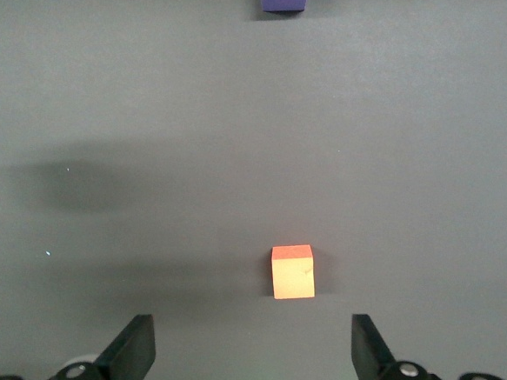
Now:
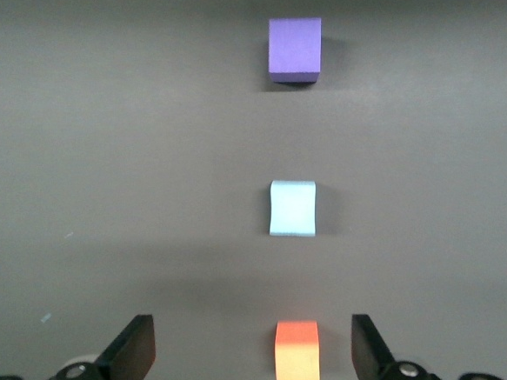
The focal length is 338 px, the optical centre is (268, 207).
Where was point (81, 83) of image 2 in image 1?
[75, 14]
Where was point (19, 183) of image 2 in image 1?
[17, 118]
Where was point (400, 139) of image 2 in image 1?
[384, 63]
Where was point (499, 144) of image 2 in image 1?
[475, 66]
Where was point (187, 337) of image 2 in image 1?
[187, 265]
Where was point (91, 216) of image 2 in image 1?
[90, 148]
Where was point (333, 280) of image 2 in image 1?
[324, 202]
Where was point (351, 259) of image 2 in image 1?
[341, 181]
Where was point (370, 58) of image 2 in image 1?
out of view
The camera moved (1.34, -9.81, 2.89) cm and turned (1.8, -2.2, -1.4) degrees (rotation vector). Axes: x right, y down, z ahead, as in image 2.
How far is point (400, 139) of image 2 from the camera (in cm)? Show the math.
Match in image 1: (384, 63)
Lens distortion: small
Without the rotation = (384, 63) rotated by (-1.8, 2.2, 1.4) degrees = (401, 76)
Shift in y = 76 - 139 = -63 px
Pixels from centre = 76 - 207 = -131 px
Depth = (focal length * move down - pixels from centre * move ahead) / shift = (338 * (-9.81) - (-131) * 2.89) / (-63) = (-3315.78 - (-378.59)) / (-63) = -2937.19 / (-63) = 46.6 cm
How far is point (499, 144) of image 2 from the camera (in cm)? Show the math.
Match in image 1: (475, 66)
Lens distortion: small
Without the rotation = (475, 66) rotated by (-1.8, 2.2, 1.4) degrees = (494, 80)
Shift in y = 80 - 144 = -64 px
Pixels from centre = 80 - 207 = -127 px
Depth = (focal length * move down - pixels from centre * move ahead) / shift = (338 * (-9.81) - (-127) * 2.89) / (-64) = (-3315.78 - (-367.03)) / (-64) = -2948.75 / (-64) = 46.1 cm
